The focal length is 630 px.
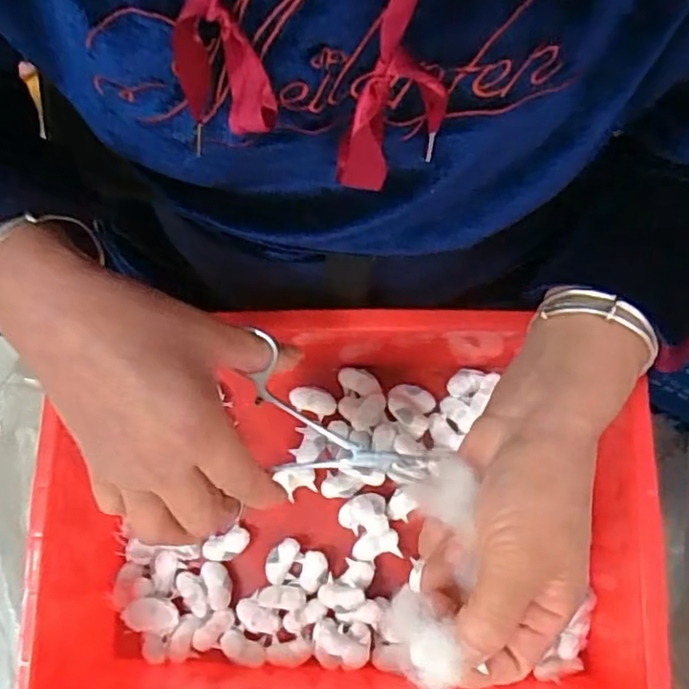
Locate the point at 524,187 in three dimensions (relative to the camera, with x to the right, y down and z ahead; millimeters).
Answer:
(92, -79, 325)

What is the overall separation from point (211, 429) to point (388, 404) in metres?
0.181

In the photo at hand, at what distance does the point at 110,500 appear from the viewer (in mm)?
316

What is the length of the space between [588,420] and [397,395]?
0.596 feet

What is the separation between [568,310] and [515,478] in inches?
3.82

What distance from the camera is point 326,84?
274 mm

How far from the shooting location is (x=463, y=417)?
1.465ft

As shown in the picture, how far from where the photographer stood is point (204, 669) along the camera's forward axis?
0.430m

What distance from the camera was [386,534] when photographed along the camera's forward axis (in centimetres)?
43.3

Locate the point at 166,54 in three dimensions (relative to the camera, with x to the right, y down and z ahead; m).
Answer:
(-0.075, -0.122, 0.273)

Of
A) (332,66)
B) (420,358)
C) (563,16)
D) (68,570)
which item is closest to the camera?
(563,16)

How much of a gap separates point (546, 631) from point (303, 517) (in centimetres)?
21.0

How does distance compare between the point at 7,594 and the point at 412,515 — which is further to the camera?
the point at 7,594

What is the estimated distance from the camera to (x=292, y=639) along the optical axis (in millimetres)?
426

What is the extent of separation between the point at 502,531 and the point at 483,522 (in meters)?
0.012

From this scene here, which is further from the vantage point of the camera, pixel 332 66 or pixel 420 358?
pixel 420 358

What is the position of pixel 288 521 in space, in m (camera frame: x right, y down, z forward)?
(-0.040, 0.127, 0.451)

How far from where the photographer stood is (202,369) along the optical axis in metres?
0.296

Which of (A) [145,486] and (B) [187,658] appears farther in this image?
(B) [187,658]

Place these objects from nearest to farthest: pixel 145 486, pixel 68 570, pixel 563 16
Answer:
pixel 563 16, pixel 145 486, pixel 68 570

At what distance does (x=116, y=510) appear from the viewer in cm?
31.6

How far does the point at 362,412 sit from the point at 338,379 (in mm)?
34

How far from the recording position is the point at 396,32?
0.743 ft
